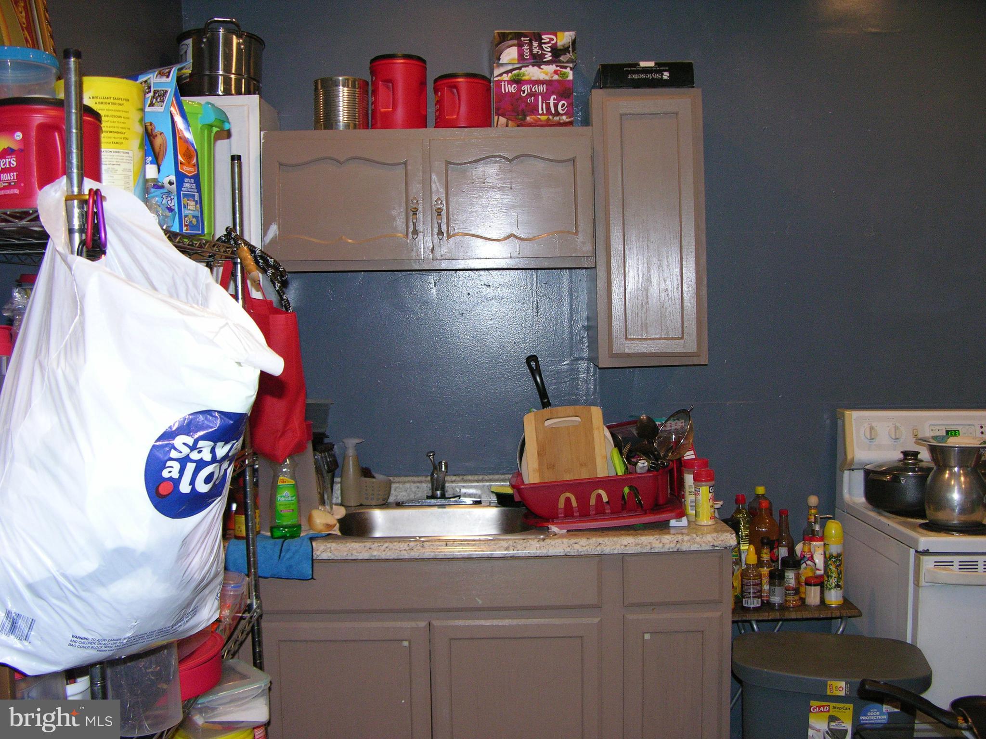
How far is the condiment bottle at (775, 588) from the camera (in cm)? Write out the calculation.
Endpoints: (776, 568), (776, 608)
Actual size ≈ 11.1 cm
Size in pixels = 608 - 568 = 40 px
Focal length ≈ 1000 px
Depth = focal length * actual size / size in pixels = 1000 * 11.1 / 40 = 277.5 cm
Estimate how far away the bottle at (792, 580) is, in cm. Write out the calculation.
Endpoints: (789, 555), (792, 607)
Actual size ≈ 14.2 cm
Size in pixels = sqrt((792 - 789)^2 + (607 - 555)^2) = 52 px
Depth = focal length * actual size / size in pixels = 1000 * 14.2 / 52 = 273.1 cm
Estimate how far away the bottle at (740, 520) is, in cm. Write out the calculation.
Endpoints: (744, 494), (740, 554)
Actual size ≈ 17.2 cm
Size in pixels = sqrt((744 - 740)^2 + (554 - 494)^2) = 60 px
Depth = focal length * actual size / size in pixels = 1000 * 17.2 / 60 = 286.7 cm
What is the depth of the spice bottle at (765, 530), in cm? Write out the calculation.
Endpoints: (769, 502), (759, 556)
Actual size ≈ 15.8 cm
Size in pixels = sqrt((769 - 759)^2 + (556 - 502)^2) = 55 px
Depth = focal length * actual size / size in pixels = 1000 * 15.8 / 55 = 287.3 cm
